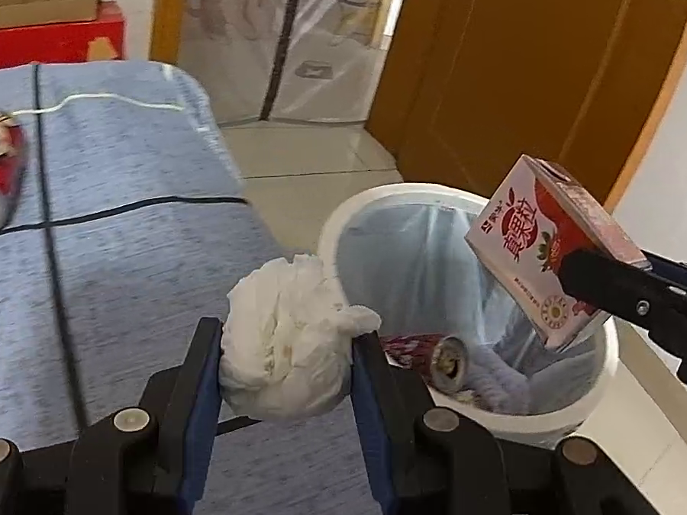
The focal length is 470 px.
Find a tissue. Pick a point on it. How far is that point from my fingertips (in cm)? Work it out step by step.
Where the fingertips would meet: at (287, 329), depth ≈ 13.1 cm
Tissue: at (291, 326), depth ≈ 10.8 cm
Ahead = object depth - fingertip depth = 10.8 - 13.1 = -2.3 cm
Right of the fingertips ≈ 0.1 cm
Down from the fingertips ≈ -0.7 cm
Distance = √(ahead² + right² + down²) = √((-2.3)² + 0.1² + (-0.7)²) = 2.4 cm
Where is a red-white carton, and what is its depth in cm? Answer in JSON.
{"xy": [542, 216], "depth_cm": 17.1}
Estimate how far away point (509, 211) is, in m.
0.185
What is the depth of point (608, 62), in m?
0.653
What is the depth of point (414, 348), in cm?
35.9
